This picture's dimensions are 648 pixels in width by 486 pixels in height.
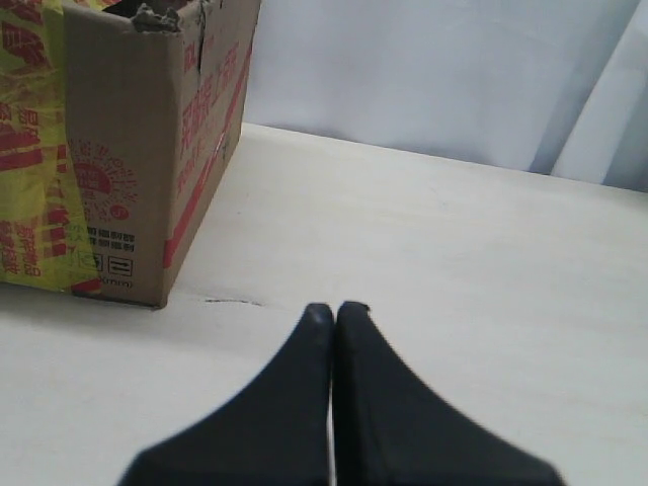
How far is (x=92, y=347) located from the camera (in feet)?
1.067

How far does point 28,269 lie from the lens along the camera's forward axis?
1.137ft

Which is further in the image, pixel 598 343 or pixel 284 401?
pixel 598 343

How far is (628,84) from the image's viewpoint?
0.615m

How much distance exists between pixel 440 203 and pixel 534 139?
0.642 feet

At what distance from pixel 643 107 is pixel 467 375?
1.587ft

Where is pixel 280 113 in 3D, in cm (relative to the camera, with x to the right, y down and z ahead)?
(-5.5, -14.5, 65.8)

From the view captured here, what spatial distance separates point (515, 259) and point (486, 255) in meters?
0.030

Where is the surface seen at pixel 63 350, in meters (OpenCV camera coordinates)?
(-0.165, 0.081, 0.320)

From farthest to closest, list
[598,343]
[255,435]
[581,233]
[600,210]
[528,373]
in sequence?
[600,210] > [581,233] > [598,343] > [528,373] > [255,435]

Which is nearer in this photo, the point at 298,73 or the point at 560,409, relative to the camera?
the point at 560,409

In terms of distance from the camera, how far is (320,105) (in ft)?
2.134

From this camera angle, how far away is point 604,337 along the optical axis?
423 mm

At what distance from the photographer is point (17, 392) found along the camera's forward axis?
29.1 centimetres

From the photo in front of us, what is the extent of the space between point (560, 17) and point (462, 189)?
0.744ft

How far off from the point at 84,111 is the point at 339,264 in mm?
241

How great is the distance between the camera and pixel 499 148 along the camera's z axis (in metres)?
0.674

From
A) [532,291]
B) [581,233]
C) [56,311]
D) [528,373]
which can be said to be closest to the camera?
[56,311]

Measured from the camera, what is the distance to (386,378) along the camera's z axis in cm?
8.1

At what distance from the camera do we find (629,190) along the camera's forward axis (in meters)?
0.690

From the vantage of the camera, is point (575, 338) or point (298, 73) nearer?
point (575, 338)

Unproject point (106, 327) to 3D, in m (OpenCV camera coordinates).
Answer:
(-0.147, 0.071, 0.341)

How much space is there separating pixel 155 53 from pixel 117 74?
0.082 ft
